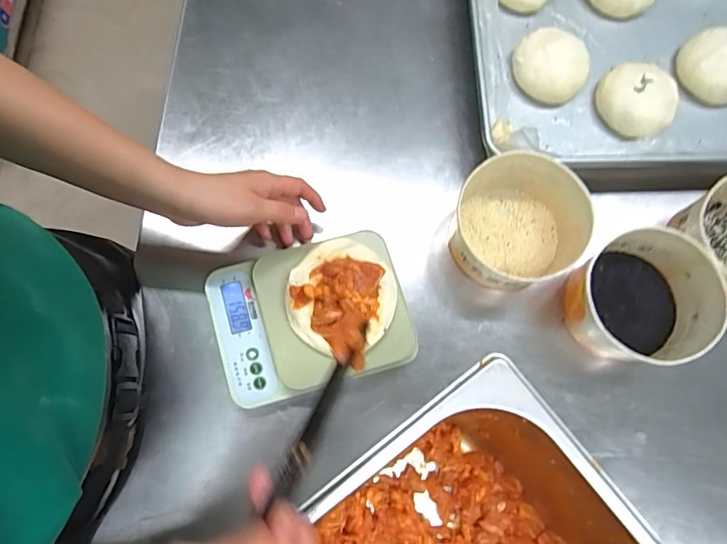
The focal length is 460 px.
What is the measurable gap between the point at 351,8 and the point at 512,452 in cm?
54.0

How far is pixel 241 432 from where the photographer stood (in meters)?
0.45

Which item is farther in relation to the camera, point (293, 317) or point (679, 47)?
point (679, 47)

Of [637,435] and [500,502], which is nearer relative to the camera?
[500,502]

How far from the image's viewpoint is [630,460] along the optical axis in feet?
1.57

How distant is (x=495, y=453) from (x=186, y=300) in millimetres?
349

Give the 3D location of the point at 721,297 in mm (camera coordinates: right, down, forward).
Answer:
(345, 27, 471)

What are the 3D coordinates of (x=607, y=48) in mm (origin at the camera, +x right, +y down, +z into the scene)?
(298, -272, 614)

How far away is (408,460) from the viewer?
45.6 cm

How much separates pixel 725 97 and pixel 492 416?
507 millimetres

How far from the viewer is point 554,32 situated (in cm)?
57.1

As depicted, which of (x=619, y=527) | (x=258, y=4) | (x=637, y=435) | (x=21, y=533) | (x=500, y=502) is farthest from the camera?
(x=258, y=4)

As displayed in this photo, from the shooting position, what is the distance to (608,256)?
52.3 cm

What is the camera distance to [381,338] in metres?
0.45

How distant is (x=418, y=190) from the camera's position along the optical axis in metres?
0.54

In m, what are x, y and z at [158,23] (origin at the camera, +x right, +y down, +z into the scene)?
(-0.729, -0.874, 1.671)

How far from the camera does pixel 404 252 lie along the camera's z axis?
0.53m

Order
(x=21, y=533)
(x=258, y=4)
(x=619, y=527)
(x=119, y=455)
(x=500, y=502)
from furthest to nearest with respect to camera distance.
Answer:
(x=258, y=4)
(x=500, y=502)
(x=119, y=455)
(x=619, y=527)
(x=21, y=533)

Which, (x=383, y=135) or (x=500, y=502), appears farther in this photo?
(x=383, y=135)

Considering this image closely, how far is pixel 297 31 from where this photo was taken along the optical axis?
59.0cm

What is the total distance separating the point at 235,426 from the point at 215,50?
44.2 cm

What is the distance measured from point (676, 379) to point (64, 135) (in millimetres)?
623

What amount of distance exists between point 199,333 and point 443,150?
343mm
